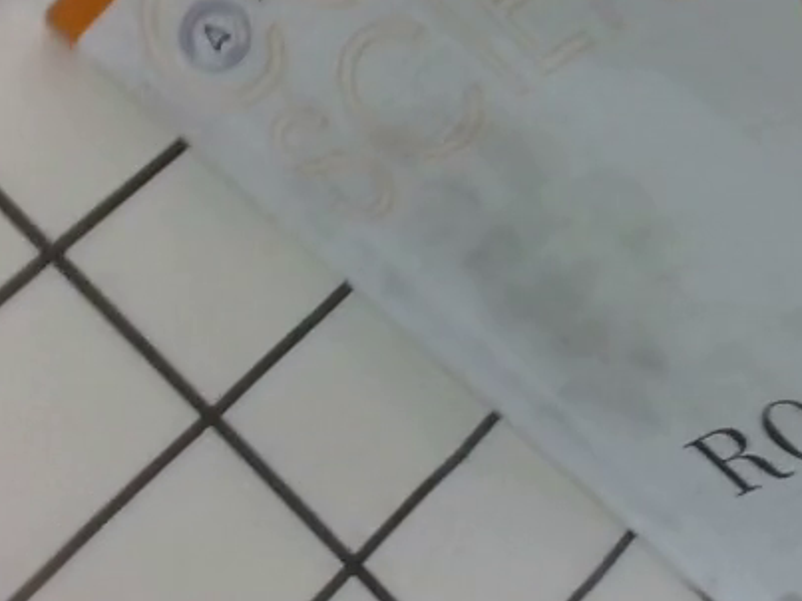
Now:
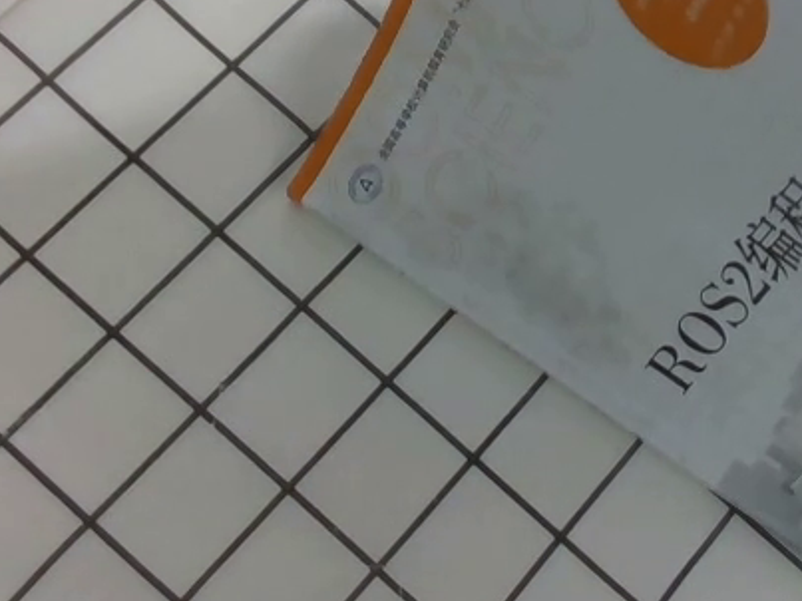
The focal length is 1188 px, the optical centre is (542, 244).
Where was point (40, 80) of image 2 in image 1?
out of view
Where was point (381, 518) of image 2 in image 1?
out of view
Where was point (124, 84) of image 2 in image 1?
out of view
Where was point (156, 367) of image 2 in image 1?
out of view
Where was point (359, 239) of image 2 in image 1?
[185, 134]
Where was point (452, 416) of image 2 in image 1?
[329, 482]
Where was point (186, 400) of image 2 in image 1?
out of view
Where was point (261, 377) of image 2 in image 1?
out of view
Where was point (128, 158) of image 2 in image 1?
out of view
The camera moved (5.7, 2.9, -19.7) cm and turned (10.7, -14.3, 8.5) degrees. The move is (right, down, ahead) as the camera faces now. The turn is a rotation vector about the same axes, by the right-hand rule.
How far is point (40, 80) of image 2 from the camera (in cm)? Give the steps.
In image 1: out of view, so can't triangulate
Estimated depth ~ 42.4 cm
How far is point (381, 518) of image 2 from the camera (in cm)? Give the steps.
In image 1: out of view, so can't triangulate
Estimated depth ~ 40.2 cm
